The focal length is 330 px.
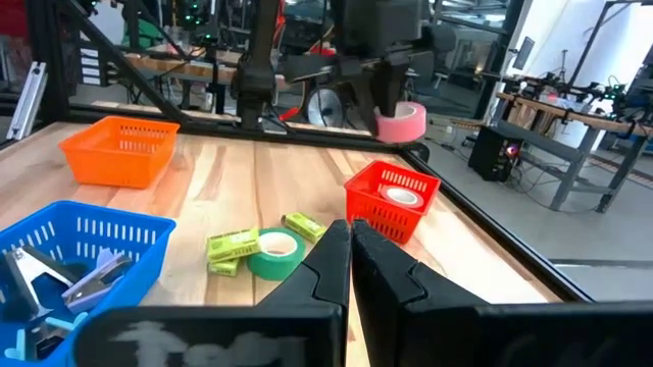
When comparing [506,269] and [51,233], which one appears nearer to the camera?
[51,233]

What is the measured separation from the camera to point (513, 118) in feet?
11.606

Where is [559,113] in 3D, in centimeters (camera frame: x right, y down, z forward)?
(205.0, -61.0, 286.7)

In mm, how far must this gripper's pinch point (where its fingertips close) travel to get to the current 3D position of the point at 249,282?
258

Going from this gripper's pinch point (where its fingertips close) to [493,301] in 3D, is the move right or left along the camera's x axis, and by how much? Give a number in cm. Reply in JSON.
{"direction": "right", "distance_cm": 18.6}

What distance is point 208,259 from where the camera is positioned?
14.14 inches

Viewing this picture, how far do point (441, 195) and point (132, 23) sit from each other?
209.1 centimetres

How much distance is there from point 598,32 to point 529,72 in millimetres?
673

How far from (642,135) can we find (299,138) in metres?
3.267

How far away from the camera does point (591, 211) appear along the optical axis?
2963mm

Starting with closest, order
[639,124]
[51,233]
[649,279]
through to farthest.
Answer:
1. [51,233]
2. [649,279]
3. [639,124]

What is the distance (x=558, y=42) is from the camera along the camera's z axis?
346.1 cm

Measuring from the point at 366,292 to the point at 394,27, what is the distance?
304mm

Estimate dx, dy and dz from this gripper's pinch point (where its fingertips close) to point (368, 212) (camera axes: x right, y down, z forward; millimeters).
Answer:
(51, 22, 356)

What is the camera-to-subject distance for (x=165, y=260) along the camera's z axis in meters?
0.346

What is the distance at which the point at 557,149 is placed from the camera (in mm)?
2884

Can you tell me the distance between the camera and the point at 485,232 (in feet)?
1.784

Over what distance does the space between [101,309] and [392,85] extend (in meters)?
0.332

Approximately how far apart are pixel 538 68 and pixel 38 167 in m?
4.320

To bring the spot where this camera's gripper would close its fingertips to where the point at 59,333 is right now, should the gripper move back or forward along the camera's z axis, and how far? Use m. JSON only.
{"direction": "forward", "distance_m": 0.131}

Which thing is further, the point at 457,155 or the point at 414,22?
the point at 457,155

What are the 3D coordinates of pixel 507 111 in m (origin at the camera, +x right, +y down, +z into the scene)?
(1.967, -0.774, 3.545)

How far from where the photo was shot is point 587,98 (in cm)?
336.0

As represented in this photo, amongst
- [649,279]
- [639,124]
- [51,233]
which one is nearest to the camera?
[51,233]

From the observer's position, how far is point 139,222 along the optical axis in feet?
1.010

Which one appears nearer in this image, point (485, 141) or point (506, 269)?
point (506, 269)

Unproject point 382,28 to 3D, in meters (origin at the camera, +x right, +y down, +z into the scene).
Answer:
(0.057, -0.154, 0.327)
